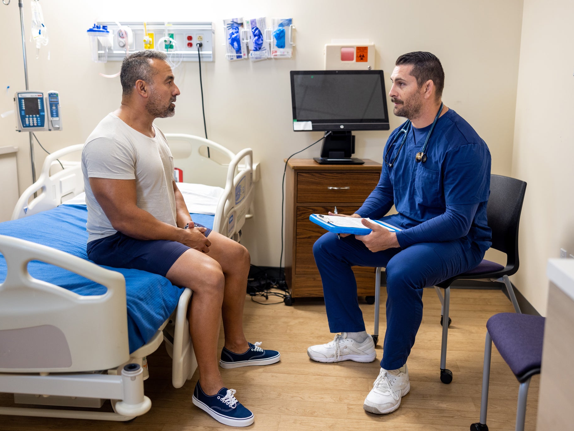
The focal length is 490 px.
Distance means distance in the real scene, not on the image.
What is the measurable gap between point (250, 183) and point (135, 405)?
187 centimetres

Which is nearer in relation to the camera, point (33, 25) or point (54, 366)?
point (54, 366)

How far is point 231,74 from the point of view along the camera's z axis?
310 cm

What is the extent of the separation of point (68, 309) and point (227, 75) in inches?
83.6

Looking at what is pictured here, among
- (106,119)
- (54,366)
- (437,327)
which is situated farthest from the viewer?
(437,327)

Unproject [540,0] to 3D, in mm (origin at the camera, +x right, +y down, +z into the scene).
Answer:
(1362, -1154, 2660)

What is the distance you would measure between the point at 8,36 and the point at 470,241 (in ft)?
9.85

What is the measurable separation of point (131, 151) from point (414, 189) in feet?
3.71

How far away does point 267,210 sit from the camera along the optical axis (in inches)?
129

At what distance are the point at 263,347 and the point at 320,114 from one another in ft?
4.49

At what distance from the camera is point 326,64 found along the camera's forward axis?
3.00 metres

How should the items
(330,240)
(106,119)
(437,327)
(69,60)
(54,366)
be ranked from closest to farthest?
(54,366)
(106,119)
(330,240)
(437,327)
(69,60)

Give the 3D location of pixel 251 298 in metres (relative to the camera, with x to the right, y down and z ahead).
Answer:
(-0.22, 0.50, 2.96)

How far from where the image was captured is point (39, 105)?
111 inches

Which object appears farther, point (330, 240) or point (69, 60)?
point (69, 60)

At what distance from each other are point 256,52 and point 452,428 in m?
2.30

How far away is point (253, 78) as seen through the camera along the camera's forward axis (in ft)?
10.2

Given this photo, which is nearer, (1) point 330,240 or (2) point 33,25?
(1) point 330,240

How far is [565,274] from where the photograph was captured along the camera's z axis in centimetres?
78

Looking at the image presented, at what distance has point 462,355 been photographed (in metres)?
2.29

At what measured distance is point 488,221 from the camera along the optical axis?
7.38 feet

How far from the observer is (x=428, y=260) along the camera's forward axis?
1823 mm

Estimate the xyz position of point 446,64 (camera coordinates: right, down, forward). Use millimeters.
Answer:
(978, -923, 3026)
